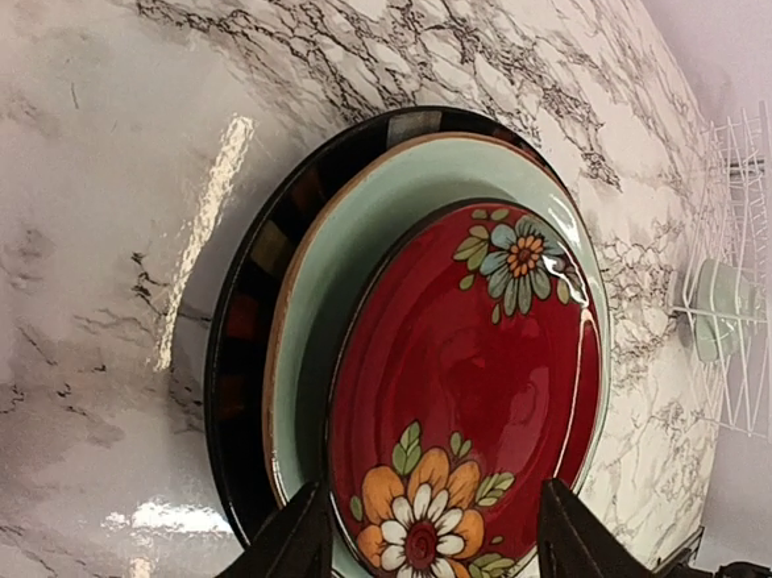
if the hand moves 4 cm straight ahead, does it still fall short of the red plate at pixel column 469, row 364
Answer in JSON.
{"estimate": true}
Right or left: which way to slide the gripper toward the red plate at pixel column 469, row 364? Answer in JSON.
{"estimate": "right"}
